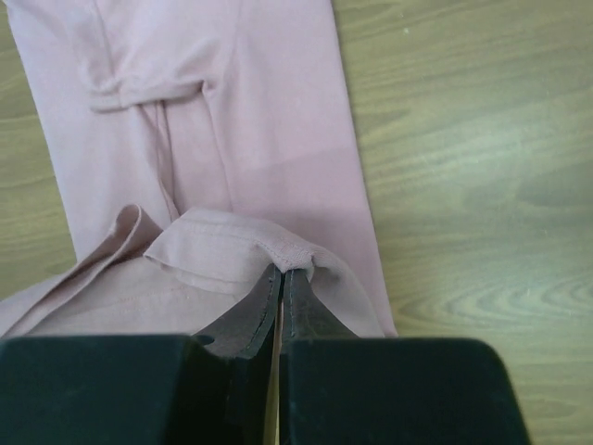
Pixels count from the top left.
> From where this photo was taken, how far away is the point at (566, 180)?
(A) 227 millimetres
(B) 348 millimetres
(A)
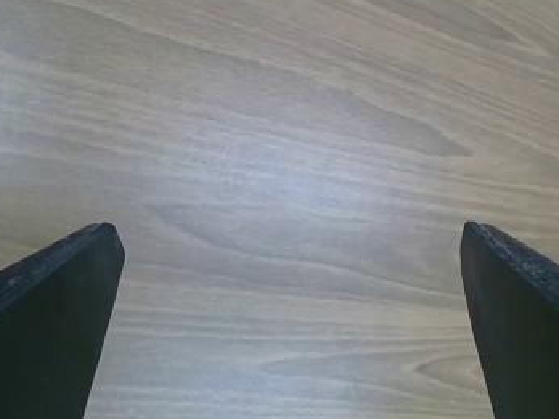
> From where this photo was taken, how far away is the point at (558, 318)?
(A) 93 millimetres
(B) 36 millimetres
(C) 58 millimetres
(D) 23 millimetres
(A)
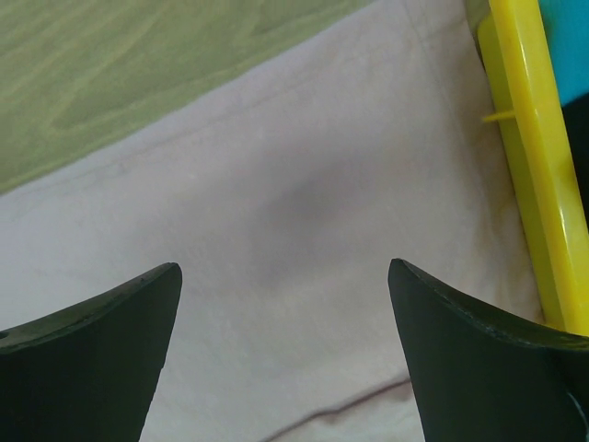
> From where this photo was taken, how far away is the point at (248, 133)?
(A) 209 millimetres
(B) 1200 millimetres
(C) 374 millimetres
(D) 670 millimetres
(A)
